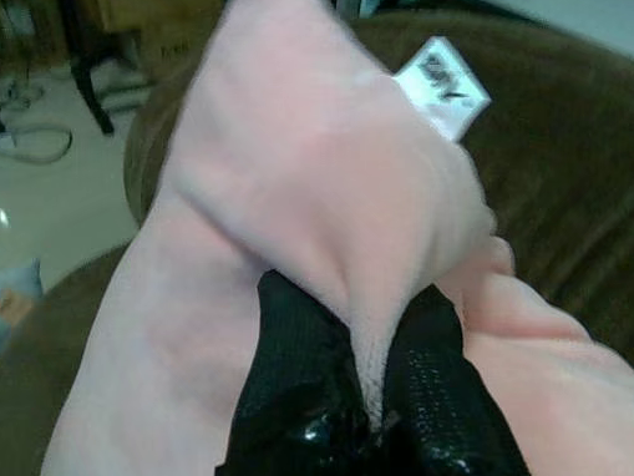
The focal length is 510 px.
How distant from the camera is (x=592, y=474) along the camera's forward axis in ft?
0.33

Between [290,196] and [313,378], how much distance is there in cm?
4.0

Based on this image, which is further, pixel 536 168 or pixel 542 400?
pixel 536 168

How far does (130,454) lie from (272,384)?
3.45 inches

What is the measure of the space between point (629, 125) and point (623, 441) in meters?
0.41

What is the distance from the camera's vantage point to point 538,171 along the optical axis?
1.526 ft

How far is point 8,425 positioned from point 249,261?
1.702 feet

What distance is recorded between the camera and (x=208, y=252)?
11.8 centimetres

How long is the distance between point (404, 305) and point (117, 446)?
0.335 feet

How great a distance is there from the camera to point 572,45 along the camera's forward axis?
50.0 cm

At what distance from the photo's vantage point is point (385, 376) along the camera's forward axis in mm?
65

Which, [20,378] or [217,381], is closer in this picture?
[217,381]

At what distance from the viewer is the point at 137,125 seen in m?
0.62

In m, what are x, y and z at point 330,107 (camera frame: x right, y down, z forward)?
(0.003, -0.028, 0.109)

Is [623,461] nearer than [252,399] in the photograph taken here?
No

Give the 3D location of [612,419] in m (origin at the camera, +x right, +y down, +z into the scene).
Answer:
(0.065, 0.040, 0.111)

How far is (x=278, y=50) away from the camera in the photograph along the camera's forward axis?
5.38 inches

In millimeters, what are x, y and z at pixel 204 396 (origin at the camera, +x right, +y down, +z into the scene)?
(-25, 36, 113)

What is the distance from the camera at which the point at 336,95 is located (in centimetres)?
11.4

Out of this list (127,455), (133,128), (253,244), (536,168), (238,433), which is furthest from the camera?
(133,128)

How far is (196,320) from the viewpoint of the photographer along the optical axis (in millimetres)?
119

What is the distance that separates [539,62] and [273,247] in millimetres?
495

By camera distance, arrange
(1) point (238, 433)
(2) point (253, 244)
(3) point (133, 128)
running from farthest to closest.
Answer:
(3) point (133, 128)
(2) point (253, 244)
(1) point (238, 433)
